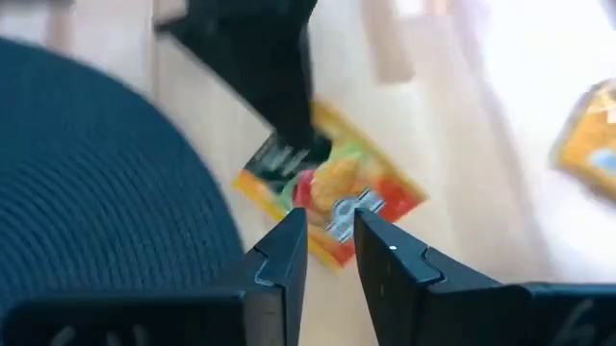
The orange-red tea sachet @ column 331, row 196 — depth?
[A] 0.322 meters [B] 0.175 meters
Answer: [B]
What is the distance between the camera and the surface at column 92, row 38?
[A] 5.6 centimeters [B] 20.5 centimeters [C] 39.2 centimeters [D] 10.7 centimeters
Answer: [B]
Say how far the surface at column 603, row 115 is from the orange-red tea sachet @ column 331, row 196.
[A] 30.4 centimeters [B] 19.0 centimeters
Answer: [B]
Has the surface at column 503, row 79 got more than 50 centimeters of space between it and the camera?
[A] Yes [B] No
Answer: [B]
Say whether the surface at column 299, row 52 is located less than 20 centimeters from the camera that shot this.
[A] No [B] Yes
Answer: [B]
